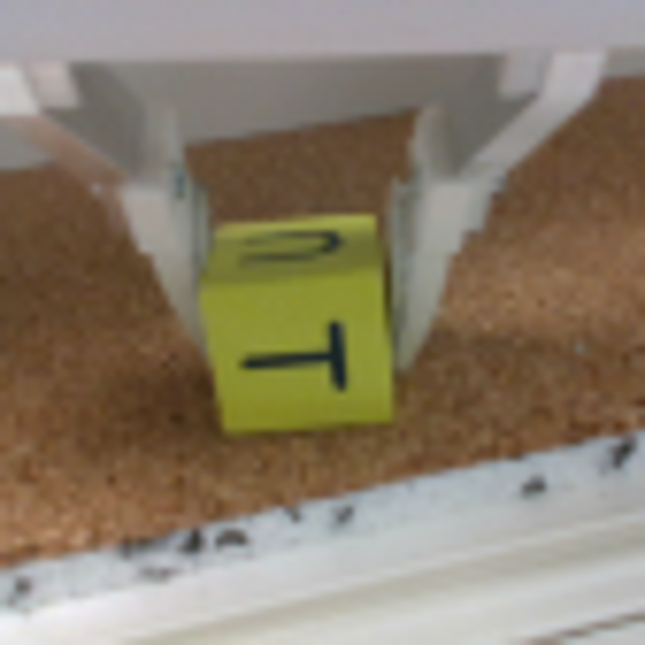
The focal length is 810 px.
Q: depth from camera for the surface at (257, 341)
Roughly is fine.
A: About 16cm.
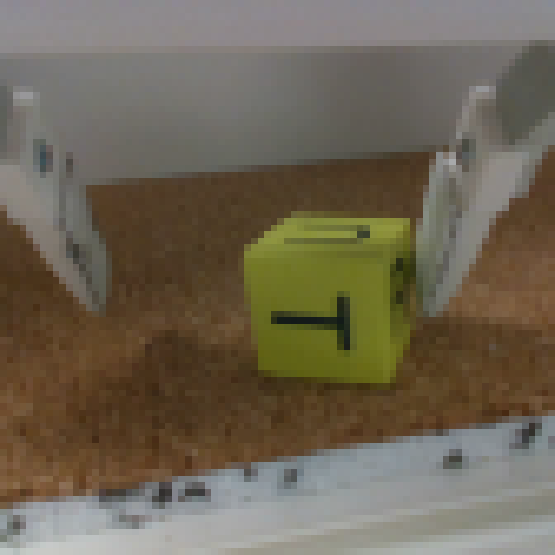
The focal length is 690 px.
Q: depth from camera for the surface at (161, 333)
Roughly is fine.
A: About 21cm.
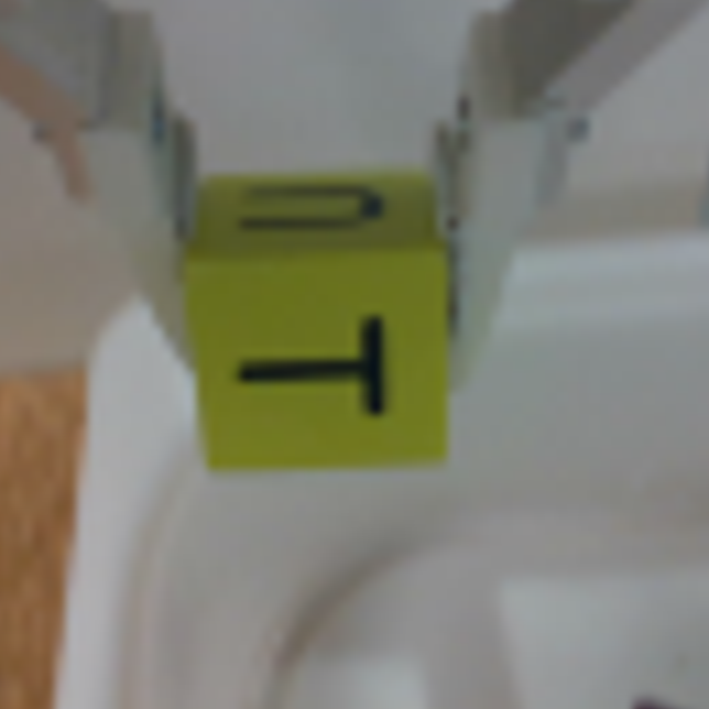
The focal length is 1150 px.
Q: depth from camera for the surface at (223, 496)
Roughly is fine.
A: About 28cm.
